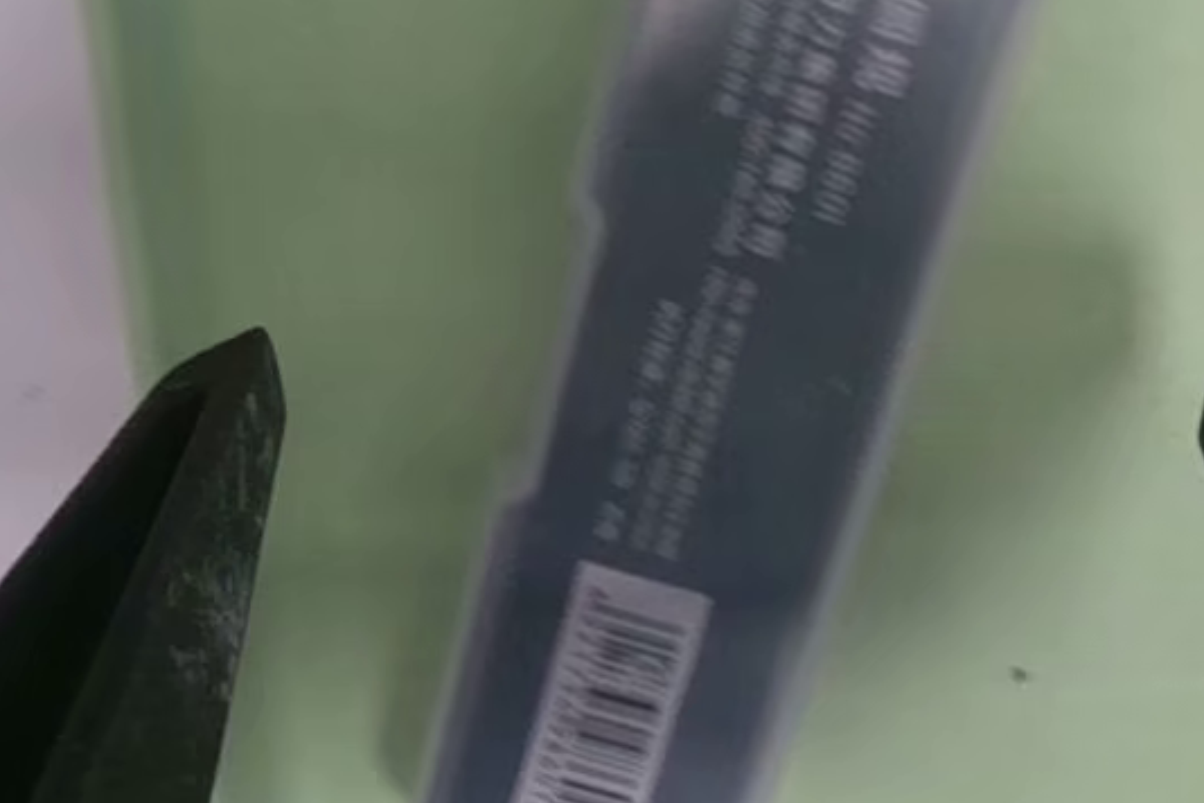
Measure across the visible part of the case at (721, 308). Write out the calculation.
Physical size ≈ 3.2 cm
Edges: (585, 266), (900, 363)
Size in the image = √((900 − 585)² + (363 − 266)²) = 330 px
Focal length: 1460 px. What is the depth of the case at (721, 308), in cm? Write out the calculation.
Distance = focal length × physical size / size in the image = 1460 × 3.2 / 330 = 14.2 cm
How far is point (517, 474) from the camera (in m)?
0.153
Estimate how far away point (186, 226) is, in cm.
15.3
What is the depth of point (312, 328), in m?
0.154
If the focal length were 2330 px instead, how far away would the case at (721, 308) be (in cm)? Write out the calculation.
Distance = focal length × physical size / size in the image = 2330 × 3.2 / 330 = 22.6 cm
